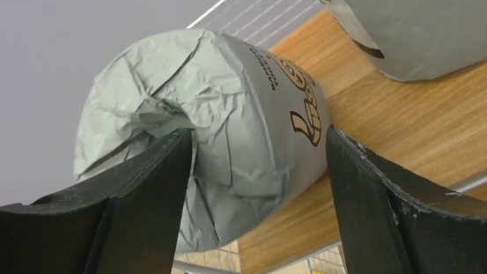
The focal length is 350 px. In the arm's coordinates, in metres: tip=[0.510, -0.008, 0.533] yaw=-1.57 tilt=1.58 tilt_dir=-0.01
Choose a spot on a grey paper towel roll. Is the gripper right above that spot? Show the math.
Grey paper towel roll: at (256, 111)
Going straight down, the gripper lands at: (257, 134)
Gap right in the image ≈ 0.010 m
Gap up in the image ≈ 0.000 m
Image right, in the arm's axes = (cos(yaw), sin(yaw)) = (cos(-1.57), sin(-1.57)) = (0.001, -1.000)
Image up, in the arm's axes = (-sin(yaw), cos(yaw)) = (1.000, 0.001)
Move = gap right × image right + gap up × image up = 0.010 × (0.001, -1.000) + 0.000 × (1.000, 0.001) = (0.000, -0.010) m
Target = tip + move = (0.510, -0.008) + (0.000, -0.010) = (0.510, -0.018) m
Distance to move = √(0.000² + (-0.010)²) = 0.010 m
Lined up (within 0.02 m)? 0.010 < 0.02, so yes
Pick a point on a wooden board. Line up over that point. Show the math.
Wooden board: at (450, 127)
Going straight down, the gripper lands at: (257, 134)
Gap right in the image ≈ 0.062 m
Gap up in the image ≈ 0.029 m
Image right, in the arm's axes = (cos(yaw), sin(yaw)) = (cos(-1.57), sin(-1.57)) = (0.001, -1.000)
Image up, in the arm's axes = (-sin(yaw), cos(yaw)) = (1.000, 0.001)
Move = gap right × image right + gap up × image up = 0.062 × (0.001, -1.000) + 0.029 × (1.000, 0.001) = (0.029, -0.062) m
Target = tip + move = (0.510, -0.008) + (0.029, -0.062) = (0.539, -0.070) m
Distance to move = √(0.029² + (-0.062)²) = 0.068 m
Lined up to begin with (within 0.02 m)? 0.068 ≥ 0.02, so no
